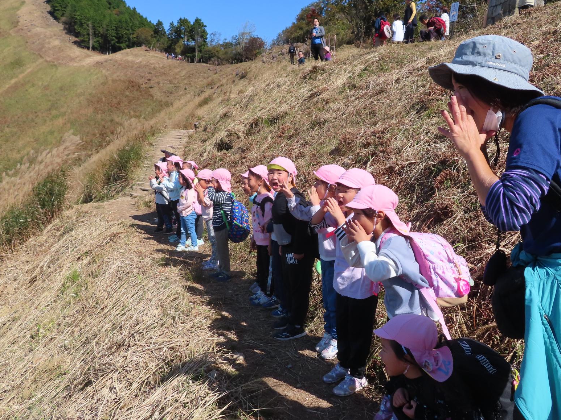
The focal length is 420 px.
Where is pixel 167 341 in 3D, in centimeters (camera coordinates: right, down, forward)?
(-103, 121, 393)

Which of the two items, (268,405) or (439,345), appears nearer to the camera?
(439,345)

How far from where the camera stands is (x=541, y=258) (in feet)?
4.27

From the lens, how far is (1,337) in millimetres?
5728

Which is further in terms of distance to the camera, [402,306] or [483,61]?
[402,306]

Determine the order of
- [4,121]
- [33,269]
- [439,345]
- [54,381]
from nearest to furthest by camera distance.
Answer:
[439,345], [54,381], [33,269], [4,121]

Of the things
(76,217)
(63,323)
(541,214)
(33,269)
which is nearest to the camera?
(541,214)

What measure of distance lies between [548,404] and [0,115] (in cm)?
4003

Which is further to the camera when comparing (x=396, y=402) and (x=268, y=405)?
(x=268, y=405)

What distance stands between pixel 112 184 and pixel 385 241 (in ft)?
37.4

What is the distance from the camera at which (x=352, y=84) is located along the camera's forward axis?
9.91 meters

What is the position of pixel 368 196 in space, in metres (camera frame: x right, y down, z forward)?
(0.55, -0.08, 2.58)

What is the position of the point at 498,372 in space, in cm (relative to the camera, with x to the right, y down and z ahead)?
(106, 79, 200)

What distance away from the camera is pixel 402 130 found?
6333 millimetres

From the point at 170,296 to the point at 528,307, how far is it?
164 inches

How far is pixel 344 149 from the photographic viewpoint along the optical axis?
23.0 feet

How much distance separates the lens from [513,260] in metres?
1.46

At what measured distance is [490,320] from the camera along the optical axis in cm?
309

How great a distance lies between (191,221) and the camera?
7166 mm

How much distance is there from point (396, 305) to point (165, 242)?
19.5 ft

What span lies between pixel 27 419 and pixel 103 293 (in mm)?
1931

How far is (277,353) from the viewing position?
397cm

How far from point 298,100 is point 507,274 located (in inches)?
410
